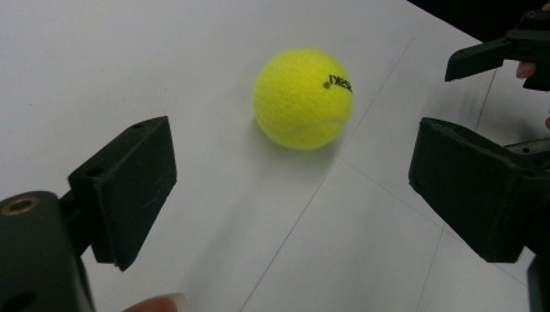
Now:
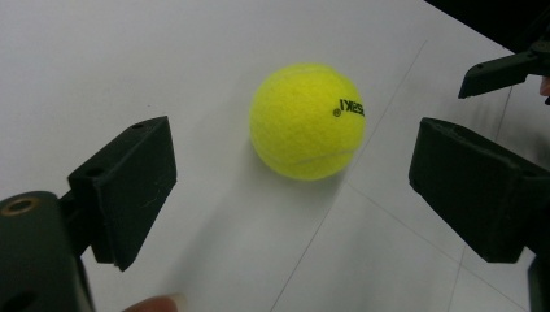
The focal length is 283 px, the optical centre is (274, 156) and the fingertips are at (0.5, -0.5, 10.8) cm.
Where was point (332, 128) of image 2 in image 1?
[323, 98]
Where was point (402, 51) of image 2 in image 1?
[392, 46]
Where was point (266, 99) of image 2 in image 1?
[267, 76]
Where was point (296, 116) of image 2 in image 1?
[292, 88]
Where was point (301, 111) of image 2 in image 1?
[297, 84]
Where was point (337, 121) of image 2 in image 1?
[327, 92]
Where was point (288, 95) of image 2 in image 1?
[286, 72]
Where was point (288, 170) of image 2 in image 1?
[287, 138]
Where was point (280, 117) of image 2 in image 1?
[279, 90]
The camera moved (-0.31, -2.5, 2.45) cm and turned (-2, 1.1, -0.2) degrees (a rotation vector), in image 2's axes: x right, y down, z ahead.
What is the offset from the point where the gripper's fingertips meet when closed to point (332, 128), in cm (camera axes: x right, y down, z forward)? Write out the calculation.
Match in image 1: (323, 98)
Lens distortion: small
Without the rotation = (323, 98) rotated by (2, -1.1, 0.2) degrees = (318, 88)
Disparity in y = 88 - 128 = -40 px
Pixels from centre = 88 - 156 = -68 px
Depth = (focal length * move down - pixels from centre * move ahead) / disparity = (283 * (-2.5) - (-68) * 2.45) / (-40) = (-707.5 - (-166.6)) / (-40) = -540.9 / (-40) = 13.5 cm
Right of the camera = (x - centre x) * depth / focal length = (332 - 274) * 13.5 / 283 = 2.8 cm
Down from the camera = (y - centre y) * depth / focal length = (128 - 156) * 13.5 / 283 = -1.3 cm
From the fingertips = (right, down, depth) - fingertips = (2.8, -1.3, 13.5) - (0.5, -0.5, 10.8) = (2.3, -0.8, 2.7) cm
Would the fingertips close on that exact spot? no
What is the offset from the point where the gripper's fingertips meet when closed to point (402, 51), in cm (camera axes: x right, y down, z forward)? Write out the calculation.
Match in image 1: (392, 46)
Lens distortion: small
Without the rotation = (392, 46) rotated by (2, -1.1, 0.2) degrees = (388, 36)
Disparity in y = 36 - 51 = -15 px
Pixels from centre = 36 - 156 = -120 px
Depth = (focal length * move down - pixels from centre * move ahead) / disparity = (283 * (-2.5) - (-120) * 2.45) / (-15) = (-707.5 - (-294)) / (-15) = -413.5 / (-15) = 27.6 cm
Right of the camera = (x - centre x) * depth / focal length = (402 - 274) * 27.6 / 283 = 12.5 cm
Down from the camera = (y - centre y) * depth / focal length = (51 - 156) * 27.6 / 283 = -10.2 cm
From the fingertips = (right, down, depth) - fingertips = (12.5, -10.2, 27.6) - (0.5, -0.5, 10.8) = (12.0, -9.7, 16.8) cm
Would the fingertips close on that exact spot? no
